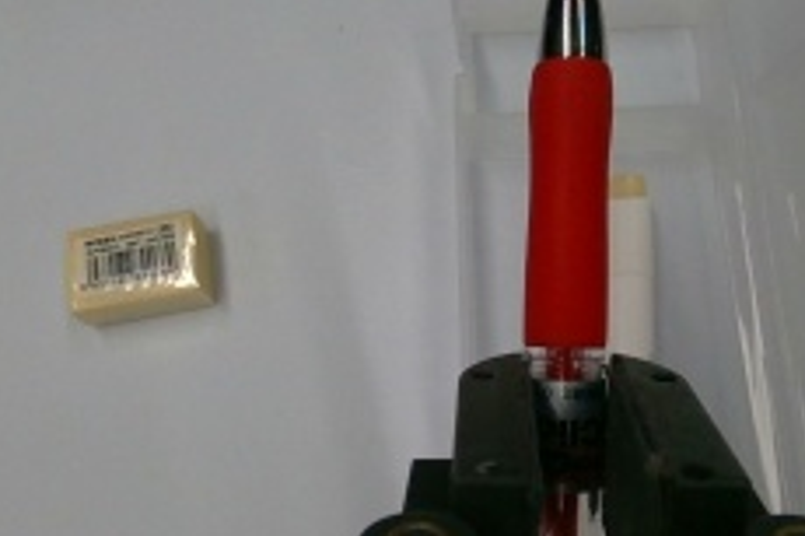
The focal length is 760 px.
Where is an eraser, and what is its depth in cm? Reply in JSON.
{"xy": [138, 268], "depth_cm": 18.7}
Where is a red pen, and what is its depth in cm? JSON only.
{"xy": [565, 218], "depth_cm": 9.1}
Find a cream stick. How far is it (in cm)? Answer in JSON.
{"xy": [631, 264], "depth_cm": 19.7}
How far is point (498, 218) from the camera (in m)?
0.20
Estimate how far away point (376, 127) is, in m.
0.21
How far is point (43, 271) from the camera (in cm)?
20.2
